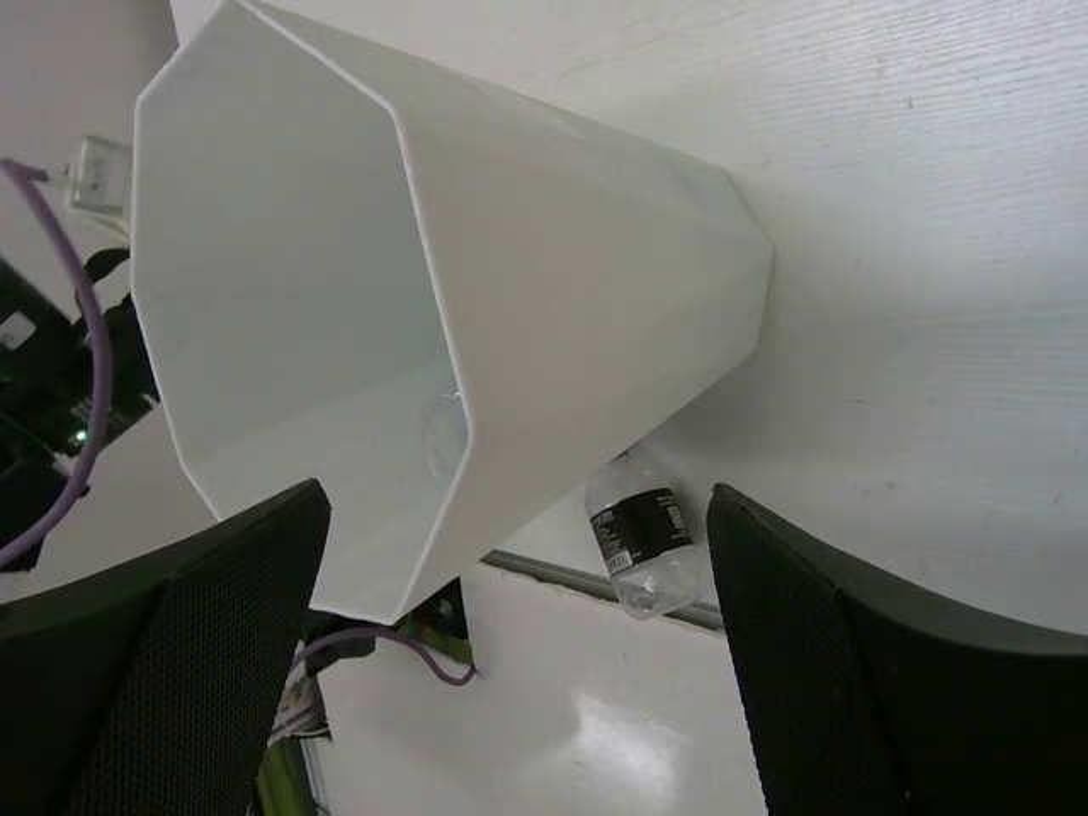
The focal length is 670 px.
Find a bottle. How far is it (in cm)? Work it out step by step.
Position in the image: (651, 553)
Edge pixels: (601, 550), (683, 517)
Size in the image = √((683 - 601)² + (550 - 517)²) = 88 px
Actual size ≈ 6.0 cm
Distance from the camera = focal length × actual size / size in the image = 670 × 6.0 / 88 = 45.7 cm
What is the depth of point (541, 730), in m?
0.641
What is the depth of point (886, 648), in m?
0.071
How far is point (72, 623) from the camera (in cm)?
7.1
